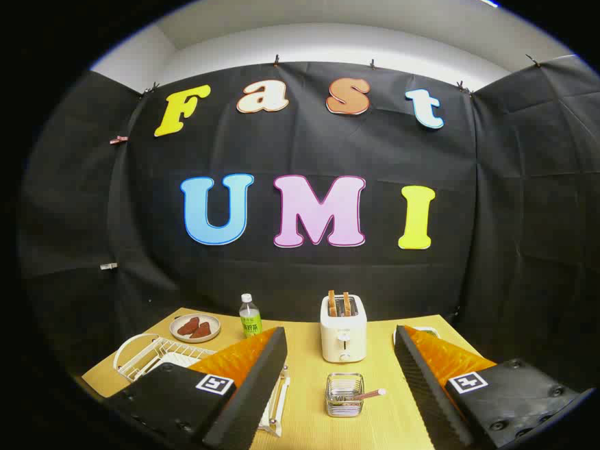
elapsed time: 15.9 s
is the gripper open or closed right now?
open
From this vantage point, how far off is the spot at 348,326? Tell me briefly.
The spot at 348,326 sits about 471 millimetres away.
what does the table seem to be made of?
it looks like light-coloured wood.
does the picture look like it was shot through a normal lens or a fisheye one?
a fisheye lens
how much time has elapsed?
15.9 s
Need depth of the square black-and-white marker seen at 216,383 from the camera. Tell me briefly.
I'd estimate 63 millimetres.
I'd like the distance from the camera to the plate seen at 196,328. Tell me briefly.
The depth is 654 millimetres.
